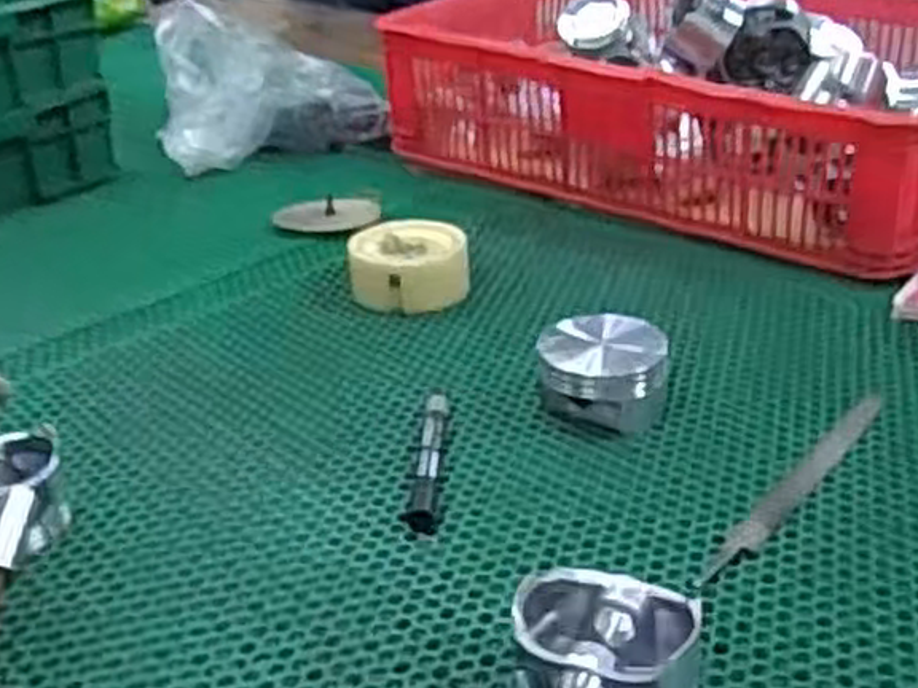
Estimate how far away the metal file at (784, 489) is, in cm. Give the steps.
Edge pixels: (880, 397), (697, 590)
Physical size ≈ 16.5 cm
Apparent size = sqrt((880 - 697)^2 + (590 - 397)^2) = 266 px
Focal length ≈ 1150 px
Distance = focal length * physical size / apparent size = 1150 * 16.5 / 266 = 71.3 cm
